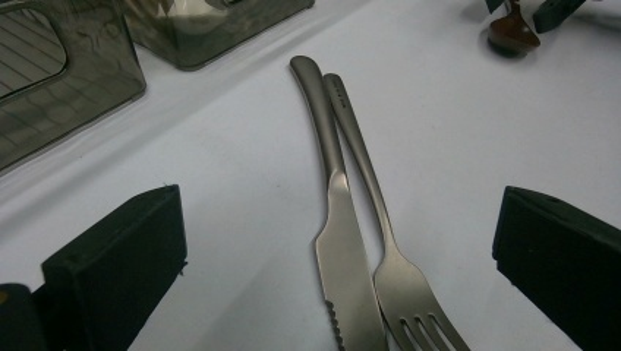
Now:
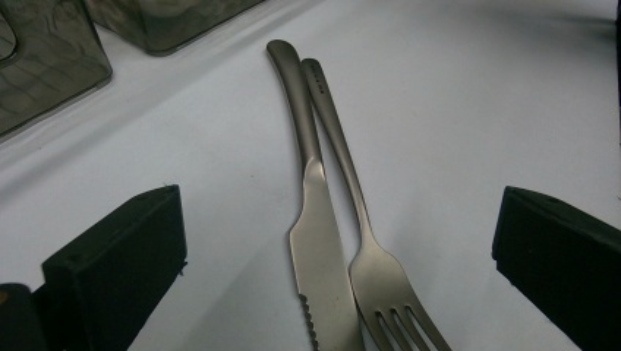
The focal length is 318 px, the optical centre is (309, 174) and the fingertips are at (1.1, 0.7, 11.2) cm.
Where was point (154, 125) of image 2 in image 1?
[185, 136]
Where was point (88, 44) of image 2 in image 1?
[125, 61]
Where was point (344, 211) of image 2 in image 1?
[367, 220]
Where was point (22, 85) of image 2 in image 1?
[66, 98]
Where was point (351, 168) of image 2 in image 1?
[374, 180]
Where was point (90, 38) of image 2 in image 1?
[128, 55]
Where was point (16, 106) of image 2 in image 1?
[60, 117]
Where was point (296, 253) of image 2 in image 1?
[322, 261]
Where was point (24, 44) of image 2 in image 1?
[72, 62]
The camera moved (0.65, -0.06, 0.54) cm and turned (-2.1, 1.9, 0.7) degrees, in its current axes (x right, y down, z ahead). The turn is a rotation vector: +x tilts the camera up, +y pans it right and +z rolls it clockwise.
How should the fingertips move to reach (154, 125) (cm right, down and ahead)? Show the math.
Match in image 1: (185, 136)
Lens distortion: small
Corrected for the turn = (185, 136) rotated by (2.1, -1.9, -0.7) degrees = (171, 125)
Parallax in x = 171 - 154 = 17 px
Pixels from centre = 171 - 309 = -138 px
Depth = (focal length · move right - pixels from centre · move ahead) / parallax = (318 · 0.65 - (-138) · 0.54) / 17 = (206.7 - (-74.52)) / 17 = 281.22 / 17 = 16.5 cm
Right of the camera = (x - centre x) · depth / focal length = (154 - 309) · 16.5 / 318 = -8.0 cm
Down from the camera = (y - centre y) · depth / focal length = (125 - 174) · 16.5 / 318 = -2.5 cm
Offset = (right, down, depth) - fingertips = (-8.0, -2.5, 16.5) - (1.1, 0.7, 11.2) = (-9.1, -3.2, 5.3) cm
Is that point where the fingertips would close? no
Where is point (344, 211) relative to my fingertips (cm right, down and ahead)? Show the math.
Match in image 1: (367, 220)
Lens distortion: small
Corrected for the turn = (367, 220) rotated by (2.1, -1.9, -0.7) degrees = (356, 207)
Parallax in x = 356 - 344 = 12 px
Pixels from centre = 356 - 309 = 47 px
Depth = (focal length · move right - pixels from centre · move ahead) / parallax = (318 · 0.65 - 47 · 0.54) / 12 = (206.7 - 25.38) / 12 = 181.32 / 12 = 15.1 cm
Right of the camera = (x - centre x) · depth / focal length = (344 - 309) · 15.1 / 318 = 1.7 cm
Down from the camera = (y - centre y) · depth / focal length = (211 - 174) · 15.1 / 318 = 1.8 cm
Offset = (right, down, depth) - fingertips = (1.7, 1.8, 15.1) - (1.1, 0.7, 11.2) = (0.6, 1.1, 3.9) cm
Is that point where the fingertips would close? no
